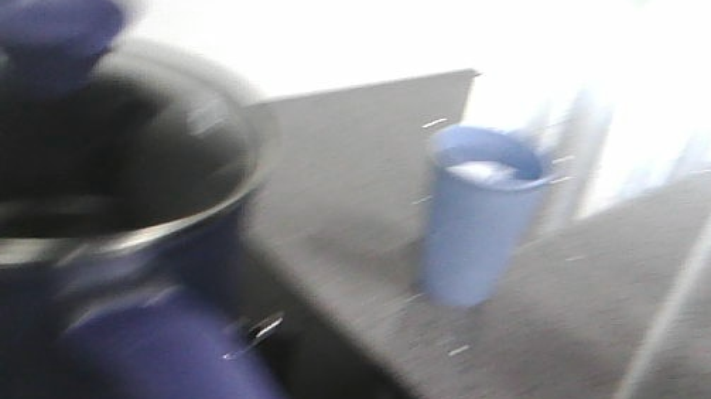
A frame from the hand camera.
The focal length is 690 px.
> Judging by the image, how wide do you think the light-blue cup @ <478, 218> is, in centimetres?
6.7 centimetres.
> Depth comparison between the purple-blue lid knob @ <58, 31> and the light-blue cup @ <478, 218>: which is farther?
The light-blue cup.
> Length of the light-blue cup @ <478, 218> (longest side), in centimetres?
12.2 centimetres.
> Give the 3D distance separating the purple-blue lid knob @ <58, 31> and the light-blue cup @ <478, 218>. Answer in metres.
0.251 metres.
